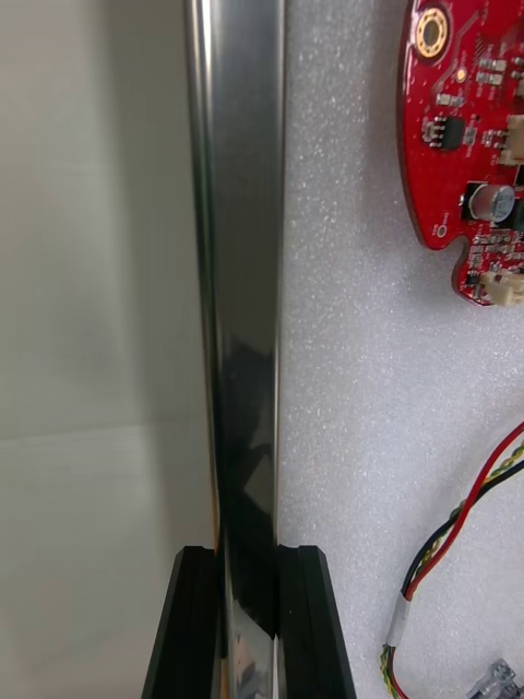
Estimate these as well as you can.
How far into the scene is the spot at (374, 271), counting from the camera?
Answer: About 11.8 cm
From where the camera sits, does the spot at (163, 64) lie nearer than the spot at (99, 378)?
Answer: Yes
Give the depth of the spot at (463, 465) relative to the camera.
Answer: About 16.3 cm
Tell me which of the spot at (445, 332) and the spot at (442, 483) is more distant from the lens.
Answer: The spot at (442, 483)
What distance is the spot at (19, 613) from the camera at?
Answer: About 13.9 cm
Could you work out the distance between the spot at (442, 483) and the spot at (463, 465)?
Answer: About 1.0 cm
